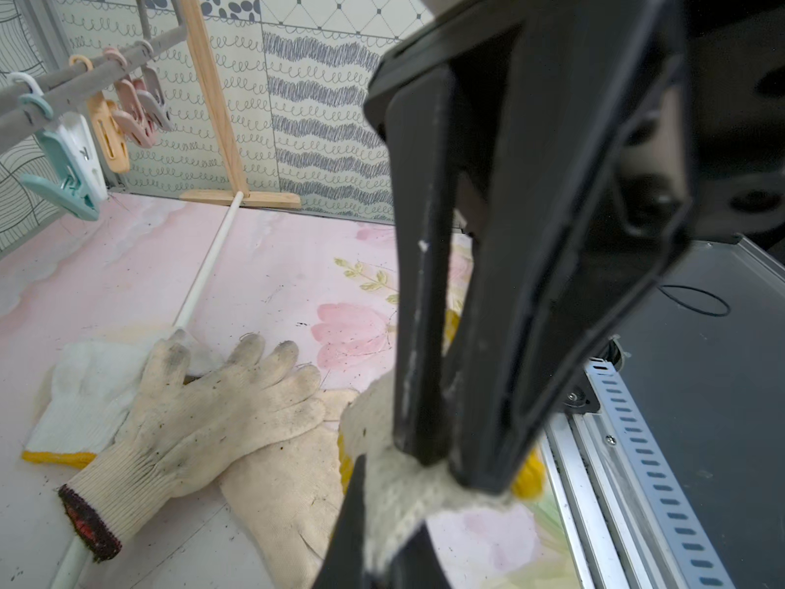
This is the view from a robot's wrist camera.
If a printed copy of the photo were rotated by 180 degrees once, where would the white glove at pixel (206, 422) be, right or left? right
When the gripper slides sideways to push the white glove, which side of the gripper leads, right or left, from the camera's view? left
